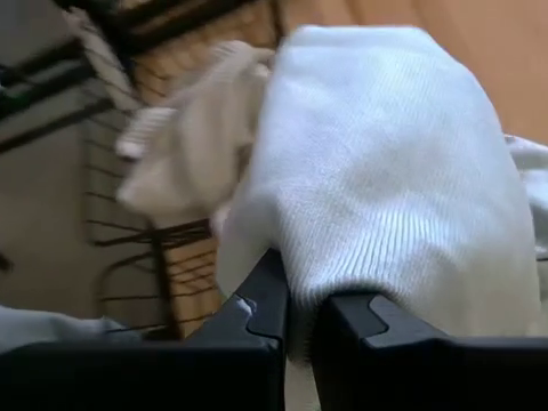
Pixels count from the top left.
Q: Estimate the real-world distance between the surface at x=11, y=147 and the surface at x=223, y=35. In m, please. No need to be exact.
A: 1.79 meters
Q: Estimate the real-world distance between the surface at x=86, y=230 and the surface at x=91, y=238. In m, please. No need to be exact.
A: 0.05 meters
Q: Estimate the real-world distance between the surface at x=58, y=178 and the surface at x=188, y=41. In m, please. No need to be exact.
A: 1.43 meters
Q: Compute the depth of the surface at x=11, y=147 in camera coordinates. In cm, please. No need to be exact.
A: 181 centimeters
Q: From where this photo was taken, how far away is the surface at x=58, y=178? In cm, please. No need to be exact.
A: 167 centimeters
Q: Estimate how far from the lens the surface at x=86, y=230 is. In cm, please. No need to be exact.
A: 155 centimeters
